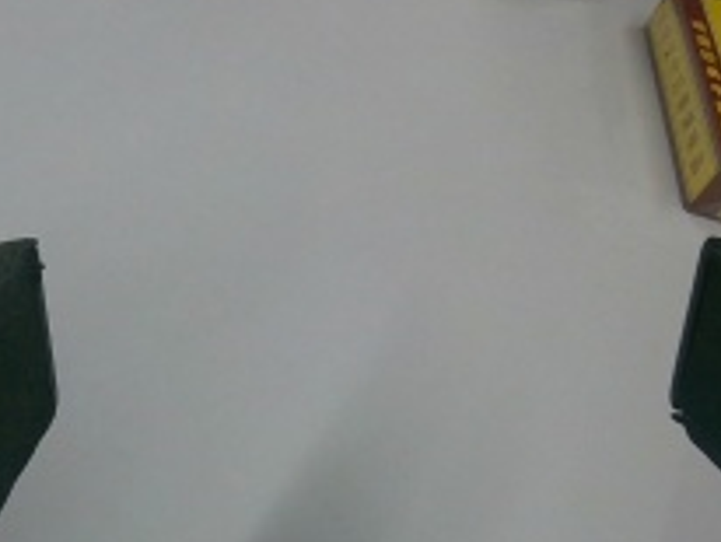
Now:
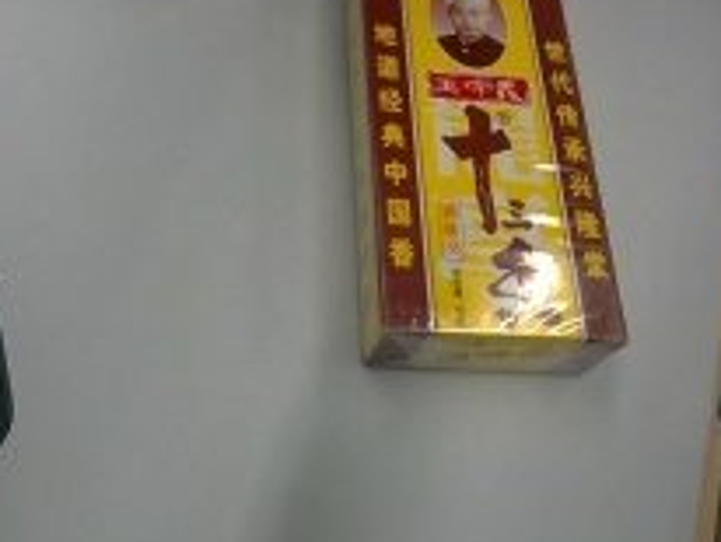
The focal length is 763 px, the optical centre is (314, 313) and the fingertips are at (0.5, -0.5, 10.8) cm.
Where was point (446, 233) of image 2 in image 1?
out of view
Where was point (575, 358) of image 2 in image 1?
out of view
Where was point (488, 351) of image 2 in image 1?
out of view
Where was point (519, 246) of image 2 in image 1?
out of view
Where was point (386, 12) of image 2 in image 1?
[697, 15]
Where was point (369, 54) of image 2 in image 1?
[689, 34]
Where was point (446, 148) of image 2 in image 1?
out of view
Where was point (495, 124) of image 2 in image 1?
out of view
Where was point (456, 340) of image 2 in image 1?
out of view
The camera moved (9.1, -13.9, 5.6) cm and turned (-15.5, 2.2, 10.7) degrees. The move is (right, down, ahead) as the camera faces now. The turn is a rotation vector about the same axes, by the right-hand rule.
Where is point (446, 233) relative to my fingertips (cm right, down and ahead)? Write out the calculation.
Match in image 1: out of view, so can't triangulate
Depth ≈ 17.9 cm
Right of the camera = (x − centre x) × depth ÷ focal length = (446 − 314) × 17.9 ÷ 763 = 3.1 cm
Down from the camera = (y − centre y) × depth ÷ focal length = (233 − 313) × 17.9 ÷ 763 = -1.9 cm
Offset = (right, down, depth) − fingertips = (3.1, -1.9, 17.9) − (0.5, -0.5, 10.8) = (2.6, -1.4, 7.1) cm
Between the fingers? no
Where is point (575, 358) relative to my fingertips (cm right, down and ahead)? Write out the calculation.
Match in image 1: out of view, so can't triangulate
Depth ≈ 18.4 cm
Right of the camera = (x − centre x) × depth ÷ focal length = (575 − 314) × 18.4 ÷ 763 = 6.3 cm
Down from the camera = (y − centre y) × depth ÷ focal length = (358 − 313) × 18.4 ÷ 763 = 1.1 cm
Offset = (right, down, depth) − fingertips = (6.3, 1.1, 18.4) − (0.5, -0.5, 10.8) = (5.8, 1.6, 7.6) cm
Between the fingers? no
